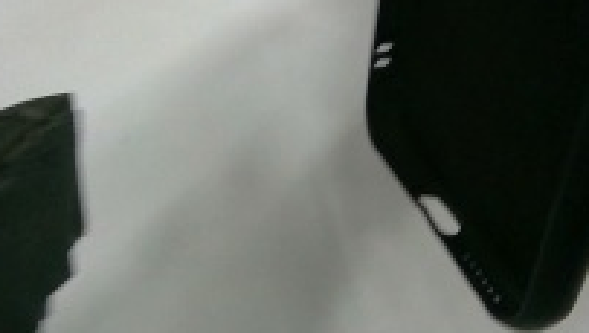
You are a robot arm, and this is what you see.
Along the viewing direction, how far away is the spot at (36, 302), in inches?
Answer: 3.2 inches.
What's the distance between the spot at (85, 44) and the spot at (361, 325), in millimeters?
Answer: 168 millimeters.
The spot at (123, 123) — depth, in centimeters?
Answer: 24.6 centimeters.
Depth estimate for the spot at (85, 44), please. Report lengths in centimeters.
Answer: 27.2 centimeters.
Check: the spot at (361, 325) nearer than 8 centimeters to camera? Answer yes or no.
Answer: No.
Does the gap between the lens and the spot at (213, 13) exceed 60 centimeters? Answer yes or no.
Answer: No.
